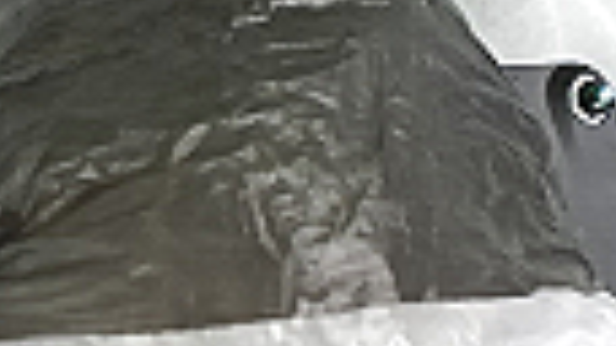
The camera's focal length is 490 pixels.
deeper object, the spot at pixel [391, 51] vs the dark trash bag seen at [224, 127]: The spot at pixel [391, 51].
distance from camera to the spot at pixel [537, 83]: 56 cm.
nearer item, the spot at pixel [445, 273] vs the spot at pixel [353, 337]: The spot at pixel [353, 337].
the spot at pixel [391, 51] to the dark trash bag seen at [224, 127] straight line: 7 cm.
